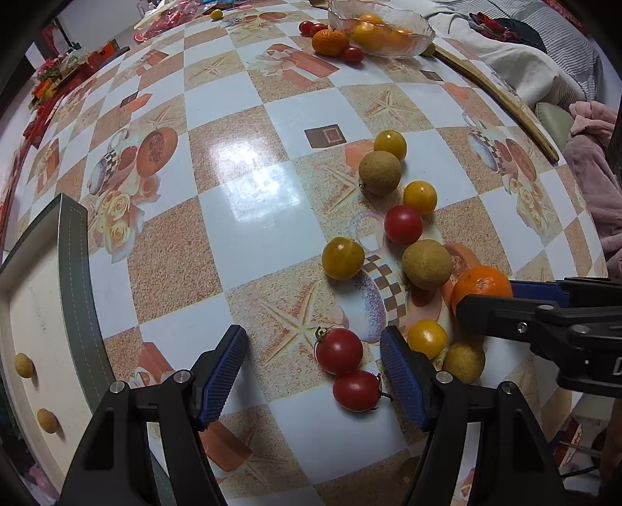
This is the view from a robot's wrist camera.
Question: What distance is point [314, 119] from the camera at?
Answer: approx. 0.154 metres

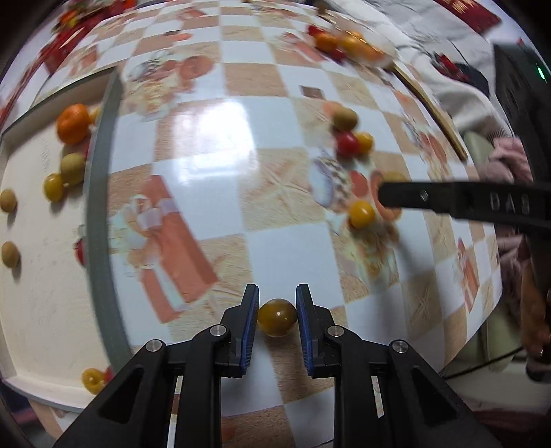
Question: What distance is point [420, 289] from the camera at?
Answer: approx. 0.174 metres

